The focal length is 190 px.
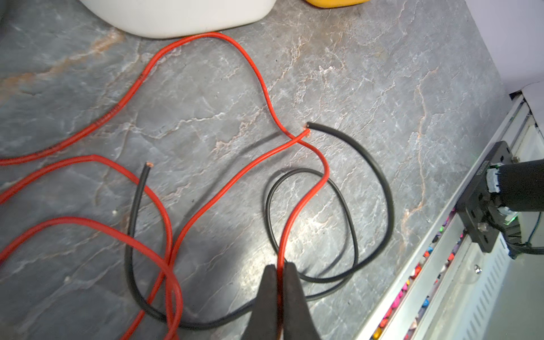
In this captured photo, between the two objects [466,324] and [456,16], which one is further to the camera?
[456,16]

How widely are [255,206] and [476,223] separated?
0.958 feet

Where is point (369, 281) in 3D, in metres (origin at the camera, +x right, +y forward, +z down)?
(0.083, 0.169, 0.094)

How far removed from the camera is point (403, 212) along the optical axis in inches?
7.92

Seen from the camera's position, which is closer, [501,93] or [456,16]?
[456,16]

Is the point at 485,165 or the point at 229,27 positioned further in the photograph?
the point at 485,165

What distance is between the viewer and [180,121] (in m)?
0.129

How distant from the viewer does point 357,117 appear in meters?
0.199

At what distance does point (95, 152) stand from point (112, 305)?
0.255 ft

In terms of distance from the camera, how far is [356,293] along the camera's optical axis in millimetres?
161

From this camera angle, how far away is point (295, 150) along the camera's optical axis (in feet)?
0.530

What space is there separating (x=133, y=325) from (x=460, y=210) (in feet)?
1.125

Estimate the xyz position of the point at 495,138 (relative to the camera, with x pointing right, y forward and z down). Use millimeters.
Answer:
(378, 328, -45)

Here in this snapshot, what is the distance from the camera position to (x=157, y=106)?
0.411ft

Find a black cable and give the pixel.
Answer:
[382, 182]

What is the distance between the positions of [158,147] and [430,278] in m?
0.285

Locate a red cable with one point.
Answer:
(297,212)

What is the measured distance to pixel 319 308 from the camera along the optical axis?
146 millimetres

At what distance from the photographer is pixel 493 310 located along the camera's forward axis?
23.6 cm
